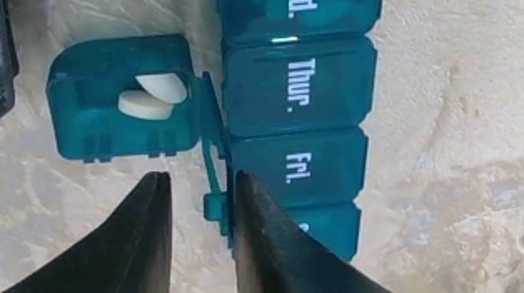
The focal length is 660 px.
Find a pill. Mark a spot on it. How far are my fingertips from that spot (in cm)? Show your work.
Where the fingertips would meet: pixel (202, 185), depth ≈ 14.9 cm
Pill: pixel (167, 87), depth ≈ 17.8 cm
Forward = object depth - fingertip depth = 17.8 - 14.9 = 2.9 cm
Right of the fingertips ≈ -1.0 cm
Down from the fingertips ≈ -2.3 cm
Straight-line distance = sqrt(forward^2 + right^2 + down^2) = sqrt(2.9^2 + (-1.0)^2 + (-2.3)^2) = 3.8 cm
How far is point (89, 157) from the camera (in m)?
0.18
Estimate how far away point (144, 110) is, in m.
0.18
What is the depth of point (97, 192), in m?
0.22
